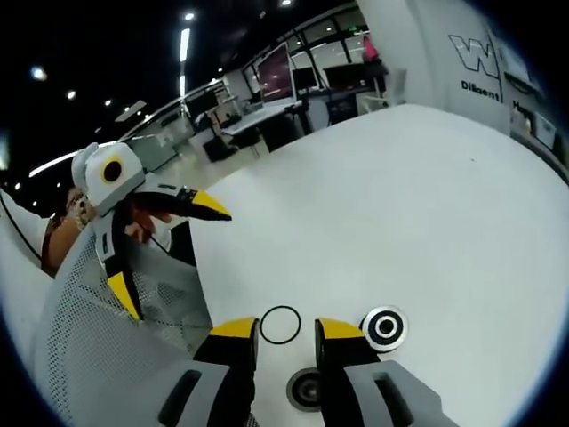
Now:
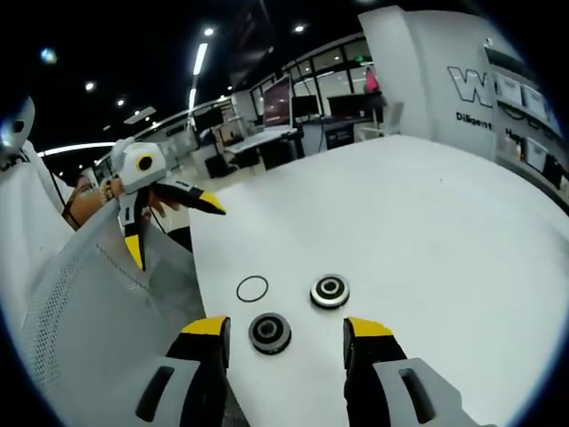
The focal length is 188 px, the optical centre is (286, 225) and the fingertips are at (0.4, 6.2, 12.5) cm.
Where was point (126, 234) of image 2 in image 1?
[108, 273]
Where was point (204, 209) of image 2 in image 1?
[203, 216]
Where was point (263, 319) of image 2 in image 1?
[304, 378]
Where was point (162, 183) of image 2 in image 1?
[142, 191]
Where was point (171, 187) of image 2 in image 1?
[154, 194]
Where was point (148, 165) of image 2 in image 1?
[118, 172]
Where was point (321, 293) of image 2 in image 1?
[375, 335]
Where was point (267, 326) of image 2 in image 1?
[309, 389]
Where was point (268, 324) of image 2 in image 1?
[311, 385]
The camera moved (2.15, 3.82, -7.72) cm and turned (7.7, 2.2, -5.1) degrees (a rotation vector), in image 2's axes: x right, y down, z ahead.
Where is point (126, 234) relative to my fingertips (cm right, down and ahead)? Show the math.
Match in image 1: (108, 273)
Lens distortion: too large to triangulate
Depth ≈ 18.2 cm
Right of the camera ≈ -21.3 cm
Down from the camera ≈ 1.2 cm
From the fingertips = (right, down, depth) - fingertips = (-21.3, 1.2, 18.2) - (0.4, 6.2, 12.5) = (-21.7, -5.0, 5.7) cm
Would closing now pinch that exact spot? no
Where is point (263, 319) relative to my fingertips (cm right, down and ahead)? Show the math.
Match in image 1: (304, 378)
Lens distortion: too large to triangulate
Depth ≈ 17.3 cm
Right of the camera ≈ -2.4 cm
Down from the camera ≈ 9.6 cm
From the fingertips = (right, down, depth) - fingertips = (-2.4, 9.6, 17.3) - (0.4, 6.2, 12.5) = (-2.8, 3.4, 4.8) cm
Would closing now pinch that exact spot? no
